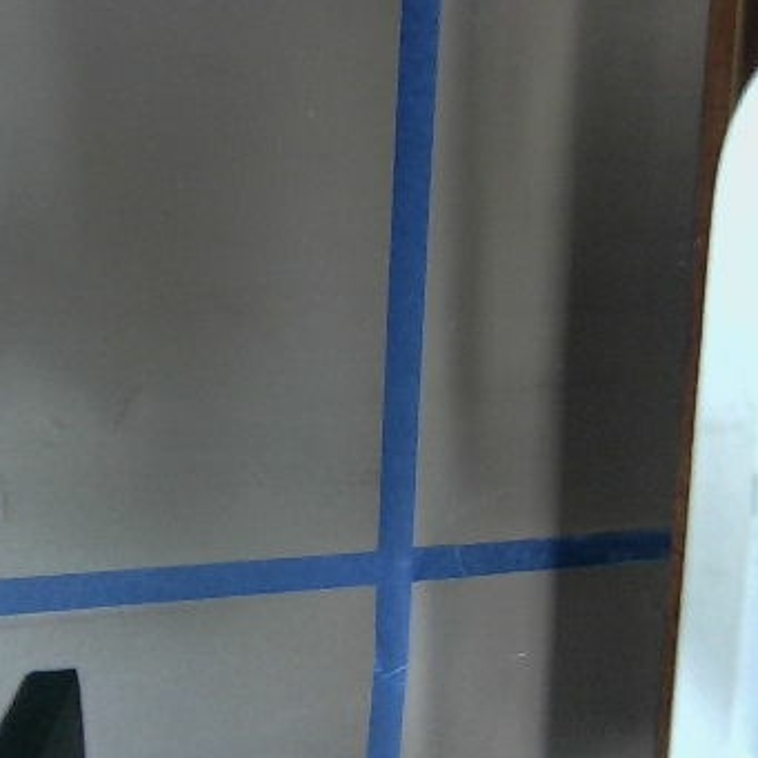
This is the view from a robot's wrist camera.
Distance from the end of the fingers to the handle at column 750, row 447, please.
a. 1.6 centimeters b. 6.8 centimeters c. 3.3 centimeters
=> b
